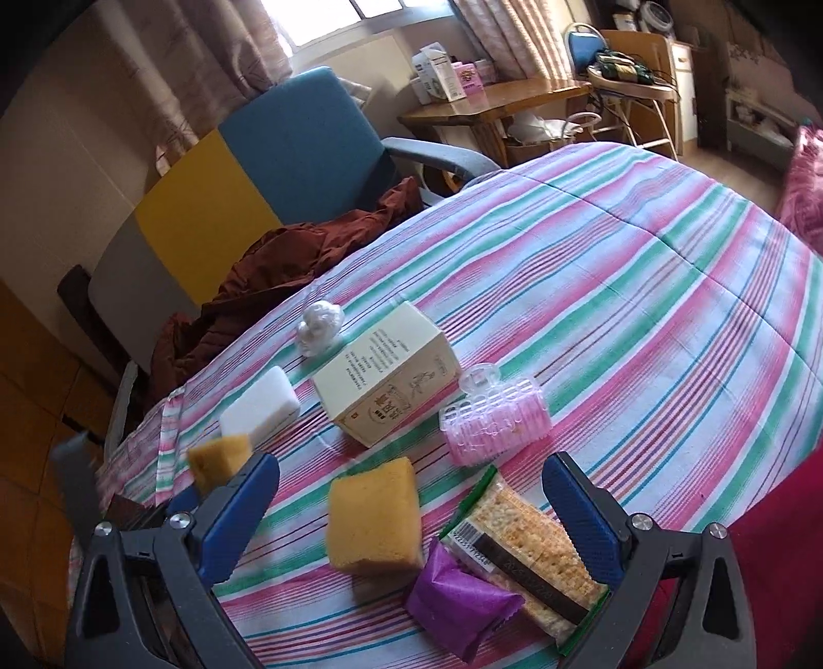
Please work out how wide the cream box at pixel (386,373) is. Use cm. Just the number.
9.6
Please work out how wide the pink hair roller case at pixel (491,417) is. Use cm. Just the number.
6.5
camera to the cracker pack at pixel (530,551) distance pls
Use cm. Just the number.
13.6
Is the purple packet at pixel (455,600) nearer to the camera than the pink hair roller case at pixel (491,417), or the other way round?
purple packet
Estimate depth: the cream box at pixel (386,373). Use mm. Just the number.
211
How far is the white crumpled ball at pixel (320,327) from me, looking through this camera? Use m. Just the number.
0.308
